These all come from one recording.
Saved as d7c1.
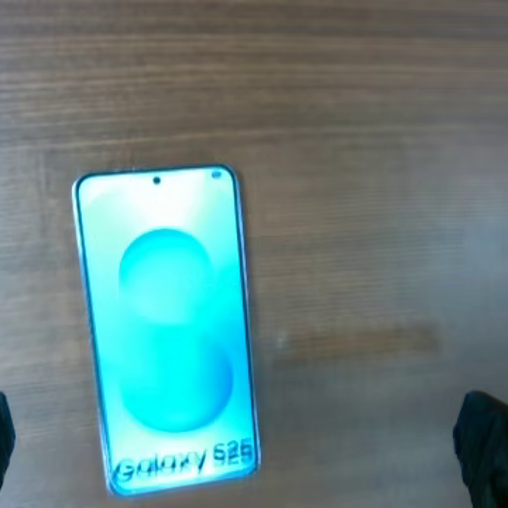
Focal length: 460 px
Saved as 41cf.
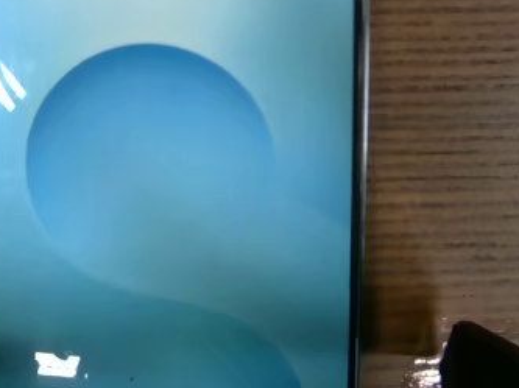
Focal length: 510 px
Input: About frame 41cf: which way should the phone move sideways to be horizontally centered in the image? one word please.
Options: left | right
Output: right
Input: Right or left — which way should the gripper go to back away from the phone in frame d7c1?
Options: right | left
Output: right
